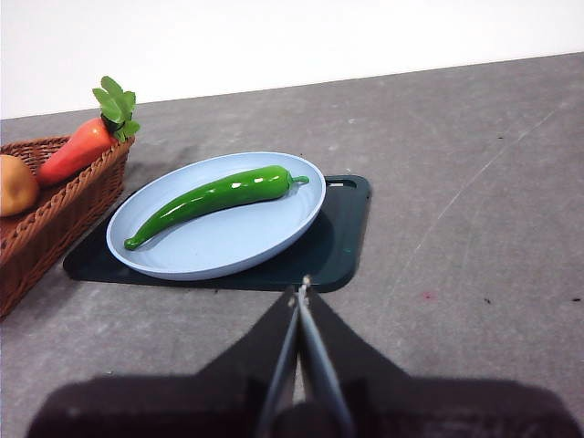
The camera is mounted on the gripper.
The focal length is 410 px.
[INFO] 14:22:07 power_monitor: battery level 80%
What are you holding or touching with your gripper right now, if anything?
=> Nothing, it's empty
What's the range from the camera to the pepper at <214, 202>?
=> The pepper at <214, 202> sits about 395 mm away.
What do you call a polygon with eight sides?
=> An octagon
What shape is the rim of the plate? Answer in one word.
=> Round
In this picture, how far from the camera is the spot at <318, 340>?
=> Looks like 93 mm.
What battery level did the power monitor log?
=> The power monitor logged a battery level of 80%.
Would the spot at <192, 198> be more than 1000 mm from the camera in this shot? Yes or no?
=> no
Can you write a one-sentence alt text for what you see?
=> A green pepper lies on a pale blue plate atop a dark tray, beside a woven basket holding a carrot and a round item.
